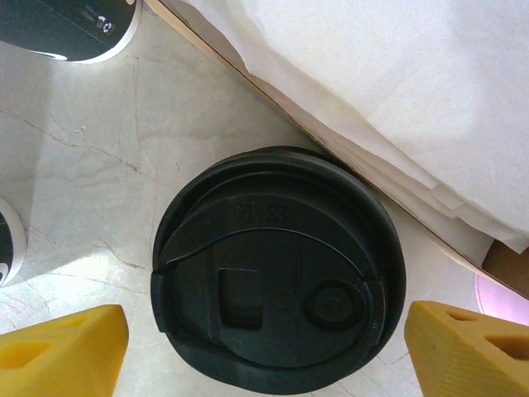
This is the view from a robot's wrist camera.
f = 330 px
**Which horizontal direction in the frame leads the cardboard tray at (x=504, y=266) to the black lid?
[1] right
[2] left**
2

**Is a 32 millimeters forward movement of the gripper going to overshoot the cardboard tray at (x=504, y=266) with the fingertips?
[1] No
[2] Yes**
1

